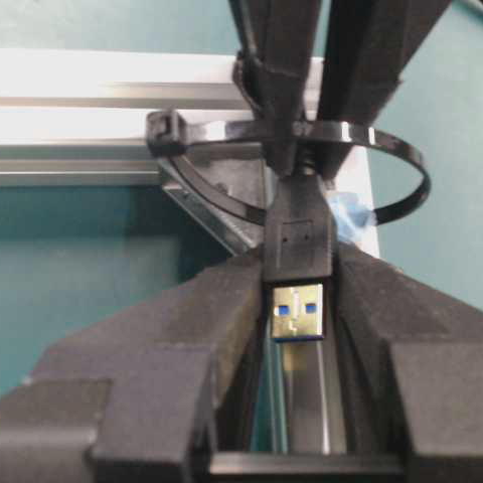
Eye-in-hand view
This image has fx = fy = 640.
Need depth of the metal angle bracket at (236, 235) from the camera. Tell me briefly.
0.175 metres, roughly.
